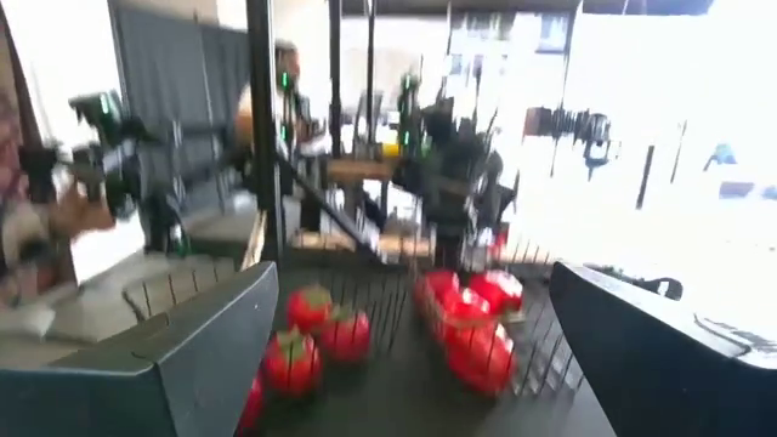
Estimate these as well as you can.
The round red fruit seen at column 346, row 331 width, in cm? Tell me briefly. Around 6.2 centimetres across.
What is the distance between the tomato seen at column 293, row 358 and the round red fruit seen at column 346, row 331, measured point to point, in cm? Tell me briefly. approx 8.0 centimetres
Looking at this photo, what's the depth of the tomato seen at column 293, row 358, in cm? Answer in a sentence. The depth is 44.4 centimetres.
